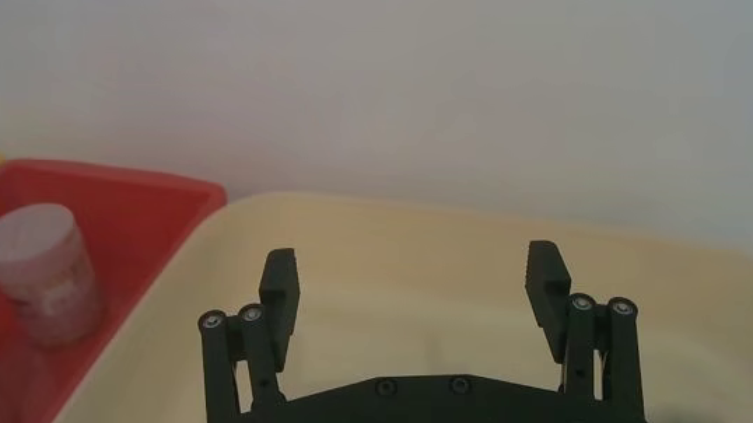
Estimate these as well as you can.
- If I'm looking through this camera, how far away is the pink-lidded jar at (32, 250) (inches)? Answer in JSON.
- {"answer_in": 12.3}
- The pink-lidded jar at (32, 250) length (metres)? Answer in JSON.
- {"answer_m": 0.089}
